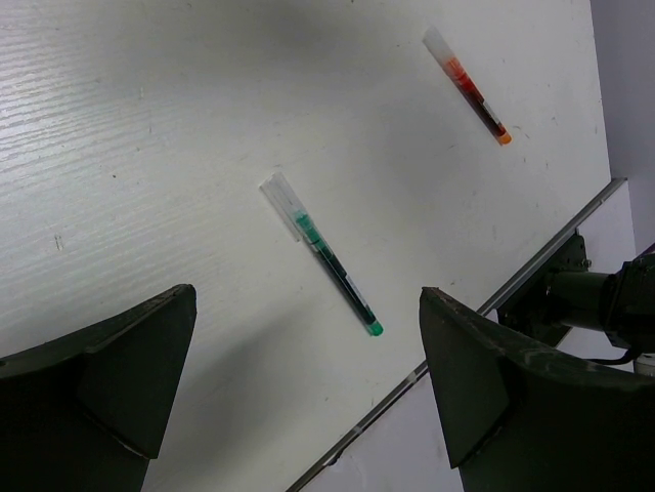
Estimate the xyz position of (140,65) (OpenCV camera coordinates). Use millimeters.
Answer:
(-89, -92, 199)

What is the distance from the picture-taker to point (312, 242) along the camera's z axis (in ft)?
0.855

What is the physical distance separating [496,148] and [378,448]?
296 millimetres

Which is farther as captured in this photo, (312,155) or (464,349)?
(312,155)

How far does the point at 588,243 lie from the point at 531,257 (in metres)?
0.150

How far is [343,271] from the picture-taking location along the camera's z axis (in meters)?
0.274

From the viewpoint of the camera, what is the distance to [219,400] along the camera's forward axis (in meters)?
0.232

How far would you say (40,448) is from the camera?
69 millimetres

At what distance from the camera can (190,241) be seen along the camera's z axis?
0.218 meters

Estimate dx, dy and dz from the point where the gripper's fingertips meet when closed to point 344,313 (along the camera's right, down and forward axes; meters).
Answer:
(0.023, 0.028, 0.136)

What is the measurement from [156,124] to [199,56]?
0.046 metres

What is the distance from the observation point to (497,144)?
1.290ft

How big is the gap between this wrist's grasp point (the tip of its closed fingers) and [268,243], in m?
0.103

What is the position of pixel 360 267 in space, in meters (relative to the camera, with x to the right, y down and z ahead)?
(0.030, 0.012, 0.293)

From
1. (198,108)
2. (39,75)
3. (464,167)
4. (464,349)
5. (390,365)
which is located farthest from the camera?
(464,167)

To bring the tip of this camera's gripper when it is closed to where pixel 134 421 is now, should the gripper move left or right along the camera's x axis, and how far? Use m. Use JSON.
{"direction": "left", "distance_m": 0.042}

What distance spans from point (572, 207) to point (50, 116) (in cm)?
54.7

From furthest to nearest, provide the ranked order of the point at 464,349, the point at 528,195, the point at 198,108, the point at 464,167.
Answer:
the point at 528,195
the point at 464,167
the point at 198,108
the point at 464,349

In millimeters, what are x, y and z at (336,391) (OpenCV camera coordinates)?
(12, 100, 285)

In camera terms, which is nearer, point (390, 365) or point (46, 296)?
point (46, 296)

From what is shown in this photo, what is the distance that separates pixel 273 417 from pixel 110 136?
0.613ft

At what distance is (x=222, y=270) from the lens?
230mm

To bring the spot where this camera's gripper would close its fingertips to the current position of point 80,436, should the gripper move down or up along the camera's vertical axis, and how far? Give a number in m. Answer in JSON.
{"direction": "down", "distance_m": 0.021}

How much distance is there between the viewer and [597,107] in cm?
53.5

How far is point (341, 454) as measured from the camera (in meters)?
0.286

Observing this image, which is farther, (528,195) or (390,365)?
(528,195)

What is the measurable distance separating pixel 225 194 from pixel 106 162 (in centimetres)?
6.2
